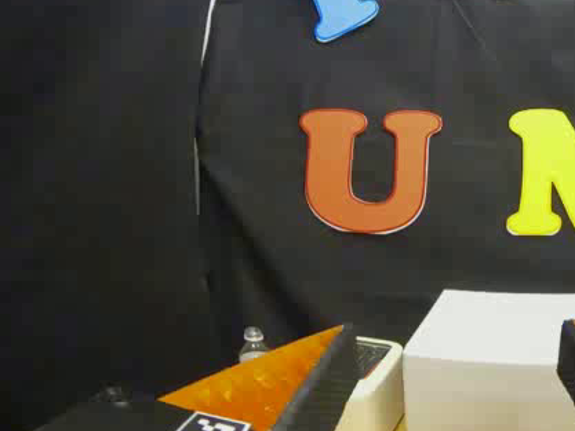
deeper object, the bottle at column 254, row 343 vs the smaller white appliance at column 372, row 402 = bottle
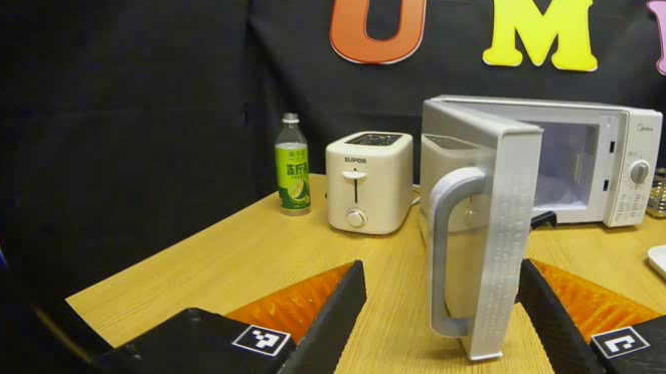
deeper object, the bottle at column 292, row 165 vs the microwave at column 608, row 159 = bottle
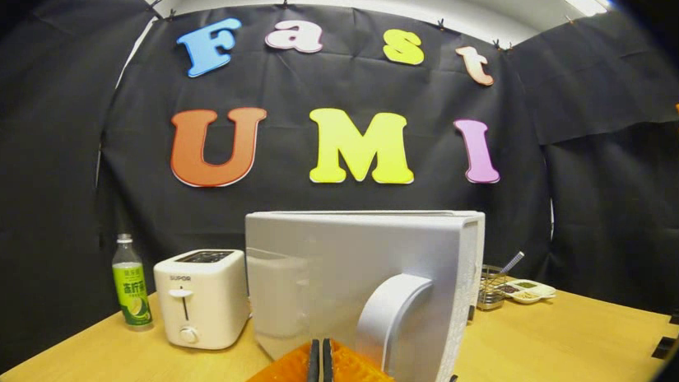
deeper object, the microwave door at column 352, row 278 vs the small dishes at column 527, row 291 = small dishes
